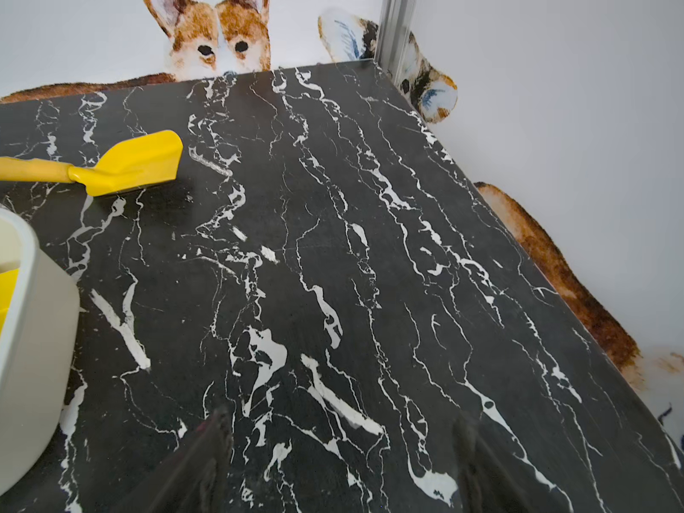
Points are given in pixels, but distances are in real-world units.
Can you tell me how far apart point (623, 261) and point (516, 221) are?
106 millimetres

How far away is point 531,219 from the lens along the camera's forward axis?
0.331 metres

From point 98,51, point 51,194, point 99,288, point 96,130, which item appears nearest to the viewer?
point 99,288

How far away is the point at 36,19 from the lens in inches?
12.29

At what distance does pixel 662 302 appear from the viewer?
0.247 meters

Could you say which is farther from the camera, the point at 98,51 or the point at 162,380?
the point at 98,51

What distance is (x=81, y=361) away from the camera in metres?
0.201

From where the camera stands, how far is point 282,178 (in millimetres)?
304

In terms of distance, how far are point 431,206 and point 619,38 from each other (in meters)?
0.190

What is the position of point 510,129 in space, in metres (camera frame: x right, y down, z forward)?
(0.195, -0.137, 0.334)

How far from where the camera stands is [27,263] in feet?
0.532

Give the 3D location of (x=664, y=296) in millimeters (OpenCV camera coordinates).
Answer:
(277, 32, 245)

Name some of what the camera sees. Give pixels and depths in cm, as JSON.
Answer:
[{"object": "yellow toy shovel", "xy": [126, 167], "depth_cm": 27.0}]

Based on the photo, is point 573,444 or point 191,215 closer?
point 573,444

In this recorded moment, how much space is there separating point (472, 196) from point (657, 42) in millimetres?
163

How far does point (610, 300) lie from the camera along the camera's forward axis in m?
0.275

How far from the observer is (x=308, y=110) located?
1.205ft

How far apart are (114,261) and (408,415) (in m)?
0.260
